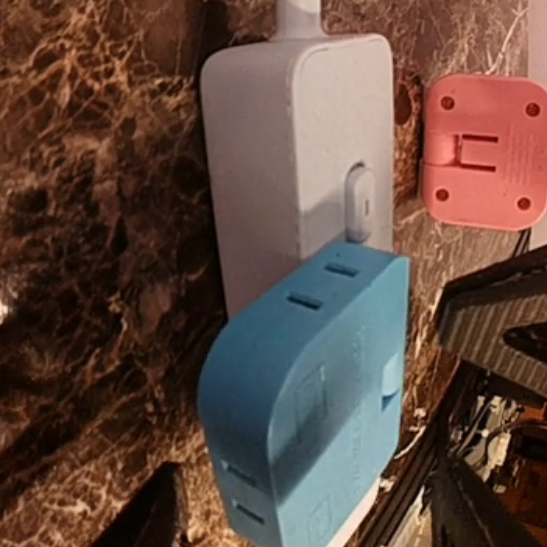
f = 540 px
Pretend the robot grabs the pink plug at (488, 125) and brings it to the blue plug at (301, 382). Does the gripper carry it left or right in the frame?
Left
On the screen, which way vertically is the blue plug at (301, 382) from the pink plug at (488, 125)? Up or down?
Down
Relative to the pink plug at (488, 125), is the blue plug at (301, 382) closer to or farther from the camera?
Closer
